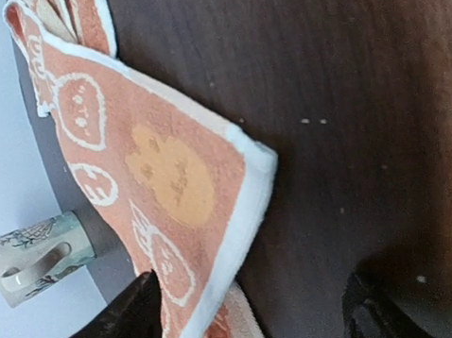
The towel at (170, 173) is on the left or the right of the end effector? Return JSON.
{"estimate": "left"}
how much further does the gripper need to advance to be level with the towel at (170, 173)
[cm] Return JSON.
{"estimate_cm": 5.3}
